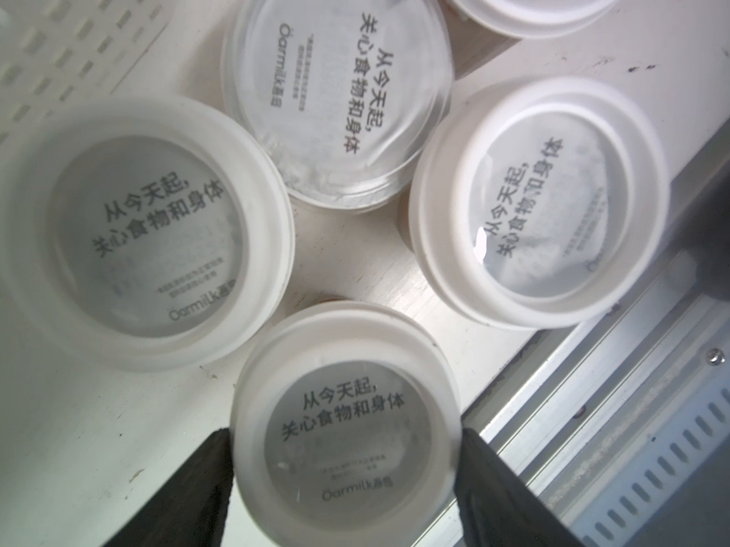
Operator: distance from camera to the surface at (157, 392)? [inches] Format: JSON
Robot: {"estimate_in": 6.1}
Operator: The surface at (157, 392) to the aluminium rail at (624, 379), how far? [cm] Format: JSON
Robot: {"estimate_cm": 26.7}
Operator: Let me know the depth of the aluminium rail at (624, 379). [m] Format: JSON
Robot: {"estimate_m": 0.195}
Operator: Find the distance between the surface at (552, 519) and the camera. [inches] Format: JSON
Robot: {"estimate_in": 2.5}
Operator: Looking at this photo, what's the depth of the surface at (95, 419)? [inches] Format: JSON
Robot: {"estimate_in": 5.9}
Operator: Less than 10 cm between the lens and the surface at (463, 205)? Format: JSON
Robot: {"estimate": true}
